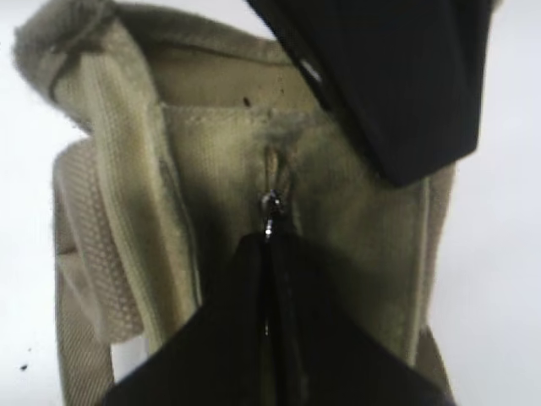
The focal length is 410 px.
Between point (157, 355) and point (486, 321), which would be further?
point (486, 321)

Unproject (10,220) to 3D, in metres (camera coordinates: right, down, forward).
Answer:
(-0.152, 0.019, 0.244)

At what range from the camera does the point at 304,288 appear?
9.0 cm

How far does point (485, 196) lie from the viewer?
0.285m

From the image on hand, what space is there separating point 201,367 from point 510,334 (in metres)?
0.276

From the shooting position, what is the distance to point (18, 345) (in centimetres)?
23.5

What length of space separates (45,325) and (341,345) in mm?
226

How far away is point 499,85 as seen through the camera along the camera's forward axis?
0.297 metres

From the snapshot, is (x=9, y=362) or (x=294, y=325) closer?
(x=294, y=325)

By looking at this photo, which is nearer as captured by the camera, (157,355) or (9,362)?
(157,355)

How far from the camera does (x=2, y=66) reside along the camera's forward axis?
10.22 inches

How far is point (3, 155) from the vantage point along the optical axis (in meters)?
0.250

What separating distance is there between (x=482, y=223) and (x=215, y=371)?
266mm

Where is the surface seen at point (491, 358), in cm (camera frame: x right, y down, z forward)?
(14.1, 11.0, 27.0)

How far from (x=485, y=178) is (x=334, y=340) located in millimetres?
256

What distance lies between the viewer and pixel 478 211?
0.283 metres

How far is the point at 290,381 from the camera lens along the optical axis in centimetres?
6.1
